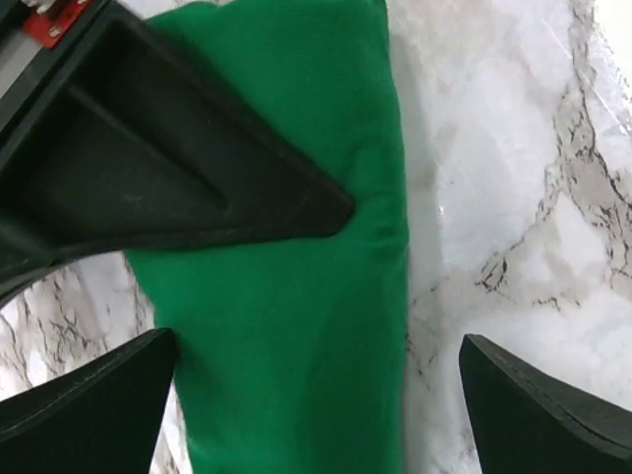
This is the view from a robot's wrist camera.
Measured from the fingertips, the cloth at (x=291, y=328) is 9 millimetres away.
